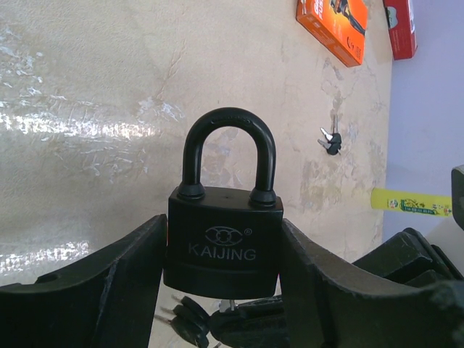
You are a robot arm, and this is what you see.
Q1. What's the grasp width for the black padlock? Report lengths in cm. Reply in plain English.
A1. About 5 cm.

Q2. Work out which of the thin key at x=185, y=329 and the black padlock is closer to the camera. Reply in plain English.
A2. Looks like the black padlock.

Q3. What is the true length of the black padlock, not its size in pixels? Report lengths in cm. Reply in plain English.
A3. Roughly 8 cm.

